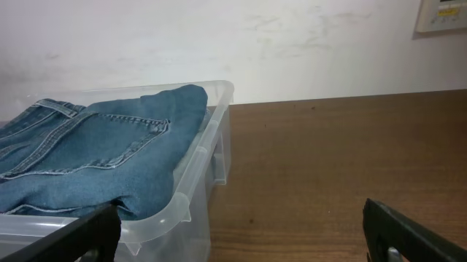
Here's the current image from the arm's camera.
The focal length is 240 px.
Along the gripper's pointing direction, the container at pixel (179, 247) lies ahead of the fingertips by 7cm.
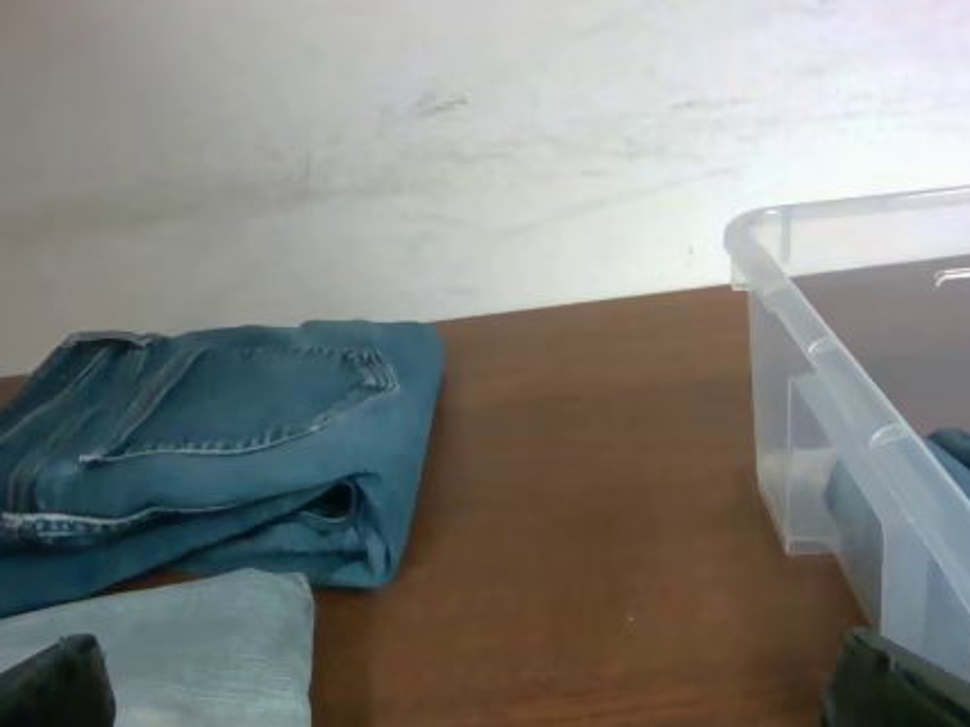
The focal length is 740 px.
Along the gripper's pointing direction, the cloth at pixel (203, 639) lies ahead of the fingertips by 14cm.
